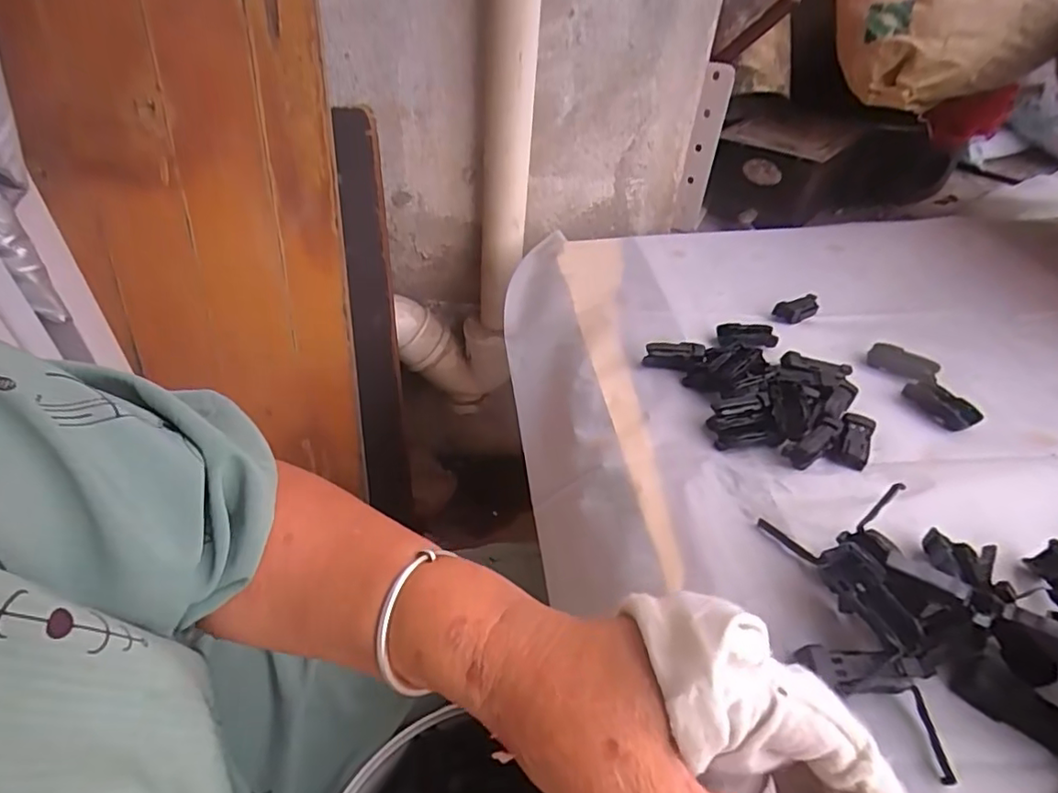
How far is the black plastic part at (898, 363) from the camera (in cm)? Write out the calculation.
Endpoints: (868, 350), (936, 374)
Physical size ≈ 5.8 cm
Size in the image = √((936 − 868)² + (374 − 350)²) = 72 px
Focal length ≈ 580 px
Distance from the camera = focal length × physical size ÷ size in the image = 580 × 5.8 ÷ 72 = 46.7 cm
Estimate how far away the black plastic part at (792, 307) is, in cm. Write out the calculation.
Endpoints: (771, 317), (818, 304)
Physical size ≈ 4.4 cm
Size in the image = √((818 − 771)² + (317 − 304)²) = 49 px
Distance from the camera = focal length × physical size ÷ size in the image = 580 × 4.4 ÷ 49 = 52.1 cm
